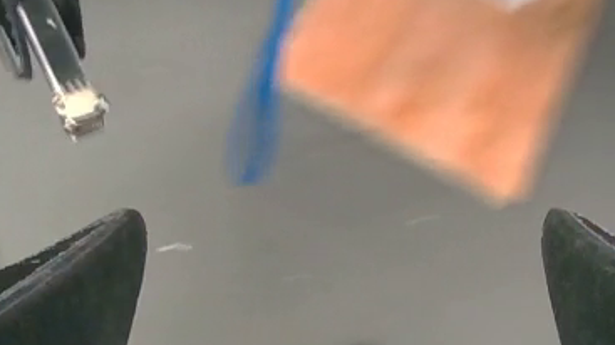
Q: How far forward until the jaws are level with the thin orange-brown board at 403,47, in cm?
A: 32.9 cm.
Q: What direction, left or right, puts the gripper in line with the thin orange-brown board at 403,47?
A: Right.
